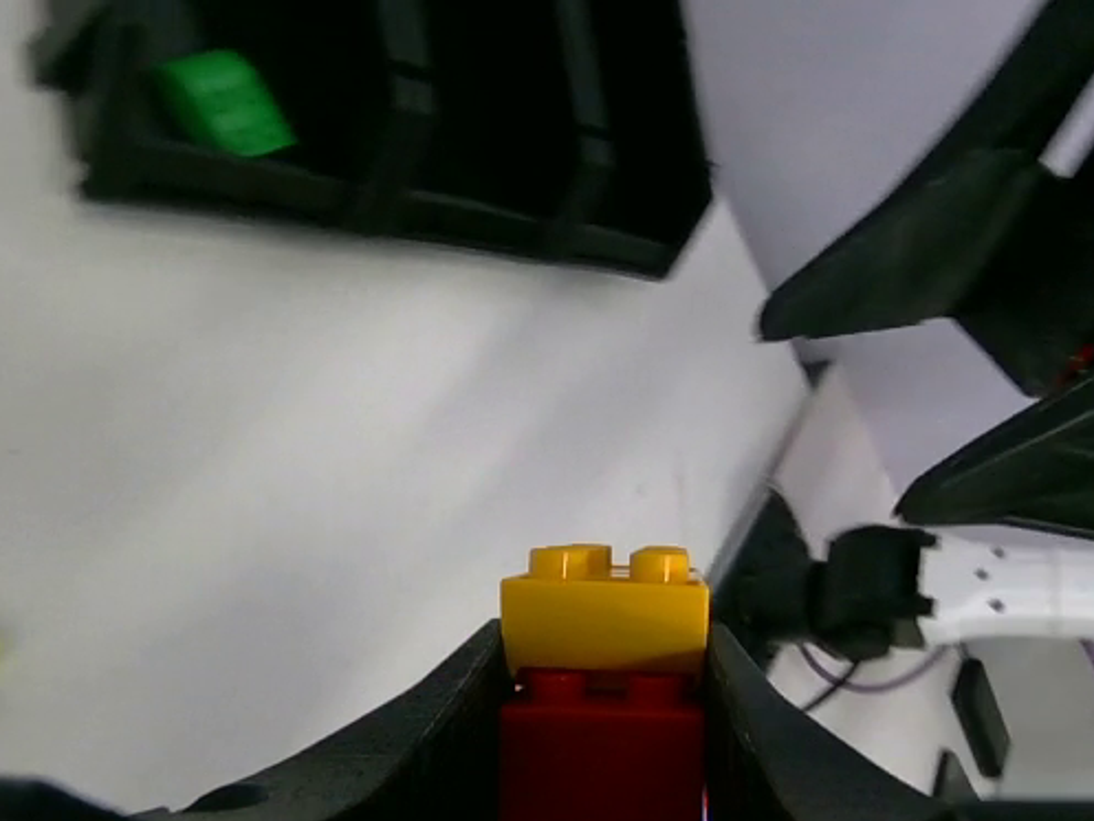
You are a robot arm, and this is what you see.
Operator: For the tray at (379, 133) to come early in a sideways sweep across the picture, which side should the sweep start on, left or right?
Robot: left
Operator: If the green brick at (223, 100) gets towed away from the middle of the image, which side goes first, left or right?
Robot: left
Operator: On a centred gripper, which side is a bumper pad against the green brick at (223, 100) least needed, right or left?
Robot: right
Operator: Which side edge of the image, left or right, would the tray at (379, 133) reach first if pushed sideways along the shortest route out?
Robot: left
